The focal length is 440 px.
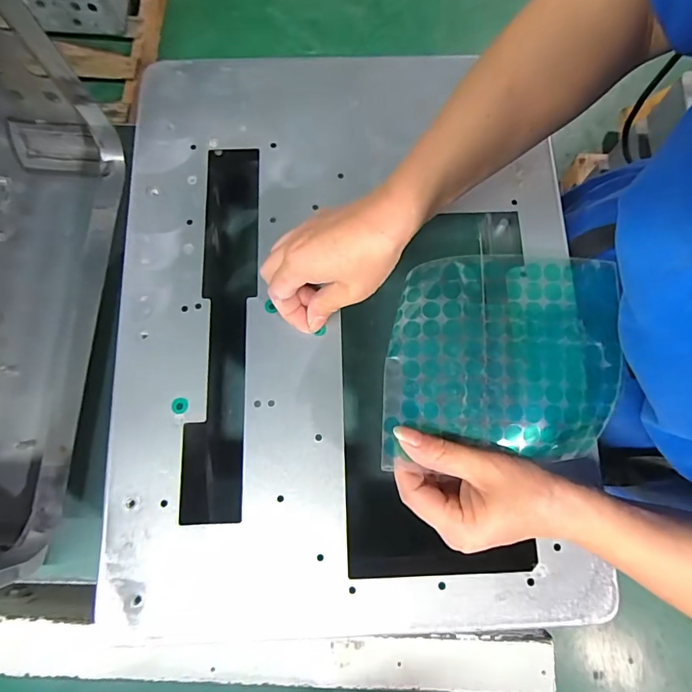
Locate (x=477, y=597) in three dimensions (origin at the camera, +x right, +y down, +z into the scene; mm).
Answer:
(87, 167, 286)

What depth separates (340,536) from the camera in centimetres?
30.0

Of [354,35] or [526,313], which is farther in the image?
[354,35]

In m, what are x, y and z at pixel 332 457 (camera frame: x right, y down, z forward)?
(-0.010, 0.079, 0.313)

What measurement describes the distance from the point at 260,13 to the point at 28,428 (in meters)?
1.513

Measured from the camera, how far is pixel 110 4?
1279 mm

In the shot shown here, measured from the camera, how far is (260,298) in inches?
13.47

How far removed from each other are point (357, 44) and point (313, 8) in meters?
0.171

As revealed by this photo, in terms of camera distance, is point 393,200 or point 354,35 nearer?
point 393,200

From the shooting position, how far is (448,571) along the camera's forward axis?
291 mm

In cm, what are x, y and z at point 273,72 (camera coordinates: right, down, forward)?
(-6.2, -23.5, 39.2)

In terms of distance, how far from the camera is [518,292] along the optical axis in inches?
11.04

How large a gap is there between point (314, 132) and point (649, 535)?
1.220ft

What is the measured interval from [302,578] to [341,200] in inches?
11.18

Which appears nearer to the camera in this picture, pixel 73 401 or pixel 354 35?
pixel 73 401

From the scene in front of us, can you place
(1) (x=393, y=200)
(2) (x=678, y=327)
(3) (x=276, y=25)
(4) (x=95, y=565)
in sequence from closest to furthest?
(2) (x=678, y=327) < (1) (x=393, y=200) < (4) (x=95, y=565) < (3) (x=276, y=25)

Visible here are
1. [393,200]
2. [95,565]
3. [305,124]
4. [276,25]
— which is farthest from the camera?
[276,25]

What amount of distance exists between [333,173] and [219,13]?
1449 mm

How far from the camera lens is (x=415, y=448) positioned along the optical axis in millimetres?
253

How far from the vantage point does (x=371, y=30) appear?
4.920ft

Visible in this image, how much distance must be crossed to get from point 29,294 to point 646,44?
1.926ft

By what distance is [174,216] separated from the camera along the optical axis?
0.362m

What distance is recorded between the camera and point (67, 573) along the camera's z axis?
42.7 centimetres
